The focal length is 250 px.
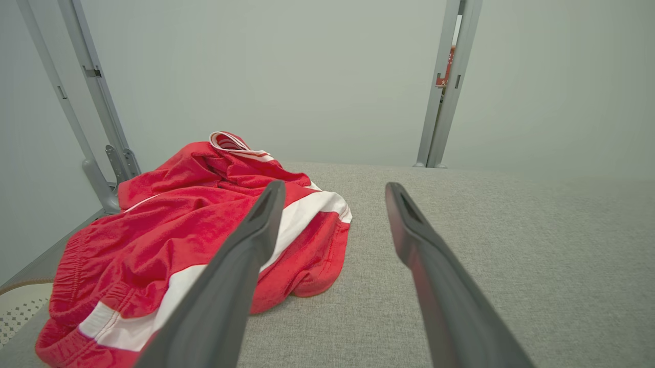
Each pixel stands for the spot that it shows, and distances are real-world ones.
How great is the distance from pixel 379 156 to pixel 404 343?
62.6cm

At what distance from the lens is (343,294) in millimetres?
233

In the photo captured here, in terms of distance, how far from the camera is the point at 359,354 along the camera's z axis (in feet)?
0.626

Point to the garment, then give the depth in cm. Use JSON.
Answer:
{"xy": [169, 235], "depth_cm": 22.8}

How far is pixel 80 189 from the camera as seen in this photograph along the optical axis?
0.723 m

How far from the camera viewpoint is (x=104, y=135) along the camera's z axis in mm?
809

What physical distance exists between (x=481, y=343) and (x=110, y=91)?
3.433ft

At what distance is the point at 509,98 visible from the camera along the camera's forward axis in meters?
0.667

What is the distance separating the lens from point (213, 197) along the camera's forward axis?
0.900ft

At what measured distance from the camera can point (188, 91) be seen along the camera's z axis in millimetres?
737

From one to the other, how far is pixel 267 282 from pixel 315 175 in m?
0.242

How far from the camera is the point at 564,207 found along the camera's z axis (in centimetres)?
35.3

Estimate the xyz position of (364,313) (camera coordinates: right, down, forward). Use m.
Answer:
(0.032, 0.121, 0.217)

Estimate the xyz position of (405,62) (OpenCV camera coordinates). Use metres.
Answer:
(0.203, -0.297, 0.649)

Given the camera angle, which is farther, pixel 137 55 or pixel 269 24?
pixel 137 55

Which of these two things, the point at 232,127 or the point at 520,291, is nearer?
the point at 520,291

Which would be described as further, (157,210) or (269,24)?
(269,24)

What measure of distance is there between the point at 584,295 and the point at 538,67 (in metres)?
0.633
